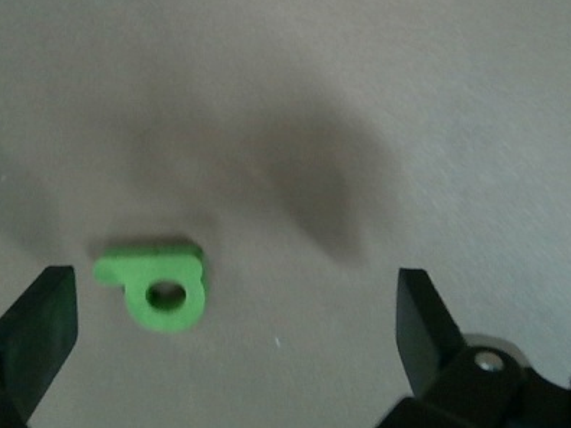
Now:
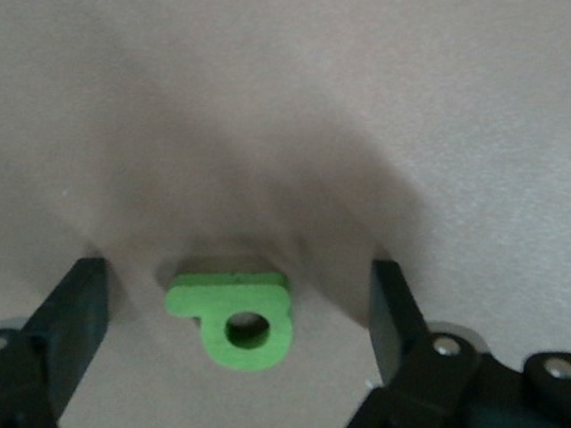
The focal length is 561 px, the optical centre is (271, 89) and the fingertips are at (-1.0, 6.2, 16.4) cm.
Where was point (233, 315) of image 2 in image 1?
[153, 283]
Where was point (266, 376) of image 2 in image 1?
[183, 338]
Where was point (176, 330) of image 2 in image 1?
[106, 297]
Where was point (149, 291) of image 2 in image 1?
[80, 263]
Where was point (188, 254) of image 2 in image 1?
[114, 229]
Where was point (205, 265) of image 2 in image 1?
[131, 239]
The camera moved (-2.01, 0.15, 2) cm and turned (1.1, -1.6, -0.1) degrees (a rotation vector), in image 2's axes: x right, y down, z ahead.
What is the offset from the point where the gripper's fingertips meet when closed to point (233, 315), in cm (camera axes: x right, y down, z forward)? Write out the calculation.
Same point in image 1: (153, 283)
Lens distortion: small
Corrected for the turn = (153, 283) rotated by (-1.1, 1.6, 0.1) degrees = (168, 294)
Disparity in x = 168 - 233 = -65 px
Pixels from centre = 168 - 271 = -103 px
Depth = (focal length * move right - pixels from centre * move ahead) / disparity = (561 * (-2.01) - (-103) * 2) / (-65) = (-1127.61 - (-206)) / (-65) = -921.61 / (-65) = 14.2 cm
Right of the camera = (x - centre x) * depth / focal length = (233 - 271) * 14.2 / 561 = -1.0 cm
Down from the camera = (y - centre y) * depth / focal length = (315 - 89) * 14.2 / 561 = 5.7 cm
Offset = (right, down, depth) - fingertips = (-1.0, 5.7, 14.2) - (-1.0, 6.2, 16.4) = (0.0, -0.5, -2.2) cm
If I closed now, would that point be between the fingertips? yes
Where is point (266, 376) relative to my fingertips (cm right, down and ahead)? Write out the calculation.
Same point in image 1: (183, 338)
Lens distortion: small
Corrected for the turn = (183, 338) rotated by (-1.1, 1.6, 0.1) degrees = (198, 350)
Disparity in x = 198 - 266 = -68 px
Pixels from centre = 198 - 271 = -73 px
Depth = (focal length * move right - pixels from centre * move ahead) / disparity = (561 * (-2.01) - (-73) * 2) / (-68) = (-1127.61 - (-146)) / (-68) = -981.61 / (-68) = 14.4 cm
Right of the camera = (x - centre x) * depth / focal length = (266 - 271) * 14.4 / 561 = -0.1 cm
Down from the camera = (y - centre y) * depth / focal length = (376 - 89) * 14.4 / 561 = 7.4 cm
Offset = (right, down, depth) - fingertips = (-0.1, 7.4, 14.4) - (-1.0, 6.2, 16.4) = (0.9, 1.2, -2.0) cm
If I closed now, would that point be between the fingertips? maybe
